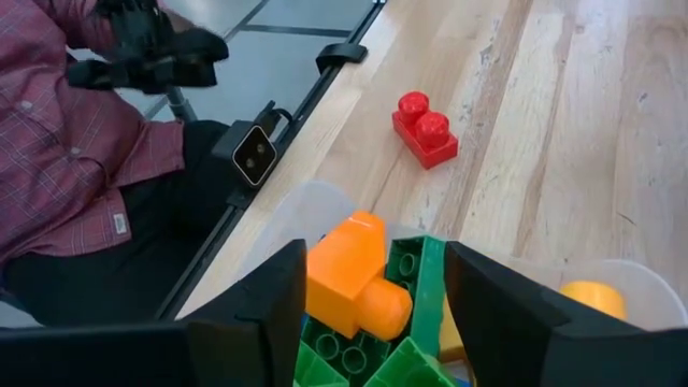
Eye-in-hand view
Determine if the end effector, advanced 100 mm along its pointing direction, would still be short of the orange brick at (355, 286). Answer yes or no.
No
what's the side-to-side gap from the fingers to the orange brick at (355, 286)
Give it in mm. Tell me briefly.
Roughly 6 mm to the left.
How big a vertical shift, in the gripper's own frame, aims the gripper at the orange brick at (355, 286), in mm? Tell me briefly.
Estimate: 44 mm down.
